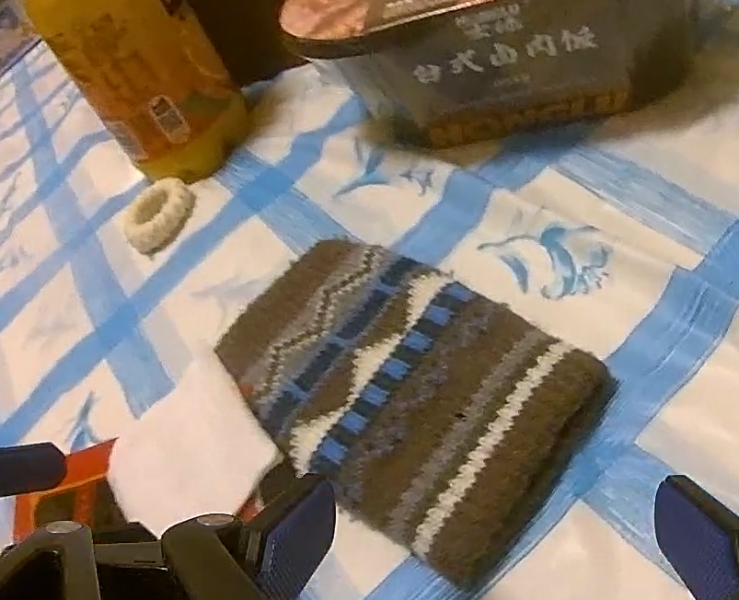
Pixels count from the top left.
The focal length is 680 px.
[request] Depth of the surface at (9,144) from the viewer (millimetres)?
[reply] Approx. 665mm
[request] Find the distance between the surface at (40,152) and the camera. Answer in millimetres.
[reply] Approx. 595mm
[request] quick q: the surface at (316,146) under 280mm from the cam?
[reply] No
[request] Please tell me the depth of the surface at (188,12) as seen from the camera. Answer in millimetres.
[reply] Approx. 391mm
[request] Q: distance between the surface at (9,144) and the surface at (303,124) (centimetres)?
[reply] Approx. 44.1cm
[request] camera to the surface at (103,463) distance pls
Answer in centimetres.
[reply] Approx. 29.5cm
